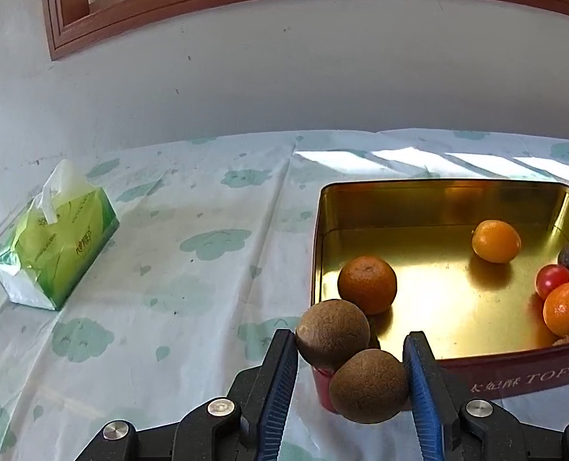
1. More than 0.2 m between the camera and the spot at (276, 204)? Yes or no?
Yes
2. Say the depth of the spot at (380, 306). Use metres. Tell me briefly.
Around 0.226 m.
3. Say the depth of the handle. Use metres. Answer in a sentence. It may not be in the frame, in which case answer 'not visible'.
not visible
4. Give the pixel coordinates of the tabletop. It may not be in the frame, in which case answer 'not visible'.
(184, 318)
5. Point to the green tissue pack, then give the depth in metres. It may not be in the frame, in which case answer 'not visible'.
(59, 243), 0.296 m
